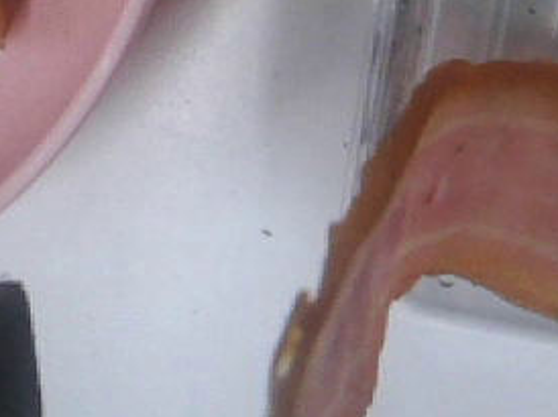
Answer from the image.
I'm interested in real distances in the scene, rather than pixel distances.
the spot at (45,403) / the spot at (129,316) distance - 2.8 centimeters
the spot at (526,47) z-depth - 17.0 centimeters
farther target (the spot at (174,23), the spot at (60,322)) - the spot at (60,322)
